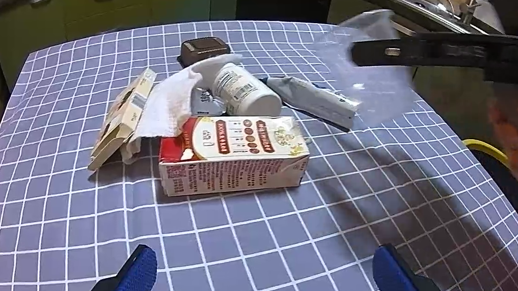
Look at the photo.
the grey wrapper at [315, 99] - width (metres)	0.032
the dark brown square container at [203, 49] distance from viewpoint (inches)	13.8
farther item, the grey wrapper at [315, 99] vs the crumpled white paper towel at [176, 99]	grey wrapper
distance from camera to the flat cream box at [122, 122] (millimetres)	208
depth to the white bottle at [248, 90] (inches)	10.0
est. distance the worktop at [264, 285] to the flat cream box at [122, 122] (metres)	0.163
